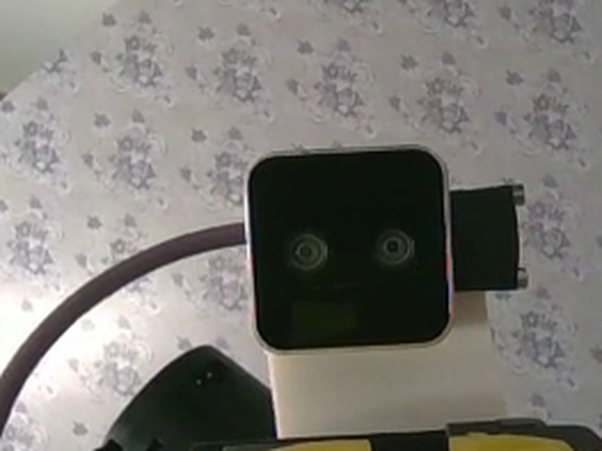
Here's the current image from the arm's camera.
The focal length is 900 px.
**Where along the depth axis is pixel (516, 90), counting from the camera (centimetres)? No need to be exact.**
71 cm.

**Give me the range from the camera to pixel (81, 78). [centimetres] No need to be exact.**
78 cm.

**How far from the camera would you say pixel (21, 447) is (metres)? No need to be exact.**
0.78 m.

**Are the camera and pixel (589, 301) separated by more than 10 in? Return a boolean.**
True

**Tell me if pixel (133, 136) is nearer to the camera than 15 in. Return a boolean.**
False

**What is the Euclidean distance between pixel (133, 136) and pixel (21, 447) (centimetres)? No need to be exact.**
28 cm.

